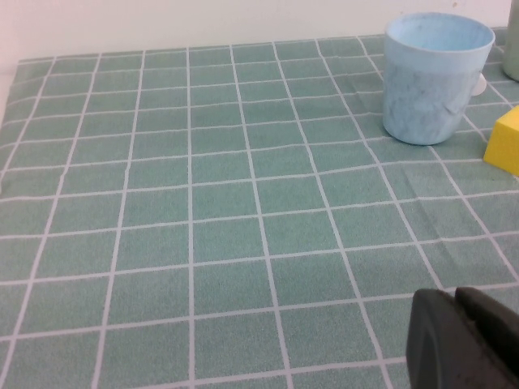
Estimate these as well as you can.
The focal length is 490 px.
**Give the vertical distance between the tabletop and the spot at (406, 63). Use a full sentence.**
The spot at (406, 63) is 7.2 centimetres above the tabletop.

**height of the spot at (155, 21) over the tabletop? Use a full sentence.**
The spot at (155, 21) is 3.1 centimetres above the tabletop.

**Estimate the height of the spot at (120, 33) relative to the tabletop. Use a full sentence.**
Relative to the tabletop, the height of the spot at (120, 33) is 1.9 centimetres.

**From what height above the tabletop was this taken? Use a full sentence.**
The camera is 22.7 centimetres above the tabletop.

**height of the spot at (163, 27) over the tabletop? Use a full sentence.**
Measured up from the tabletop, the spot at (163, 27) is at 2.3 centimetres.

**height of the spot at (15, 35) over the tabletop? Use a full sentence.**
The spot at (15, 35) is 2.4 centimetres above the tabletop.

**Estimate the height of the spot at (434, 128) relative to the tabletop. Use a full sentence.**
The spot at (434, 128) is 2.0 centimetres above the tabletop.

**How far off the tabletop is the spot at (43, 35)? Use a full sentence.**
The spot at (43, 35) is 2.2 centimetres above the tabletop.

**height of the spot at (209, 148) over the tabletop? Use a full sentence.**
Relative to the tabletop, the height of the spot at (209, 148) is 0.0 centimetres.

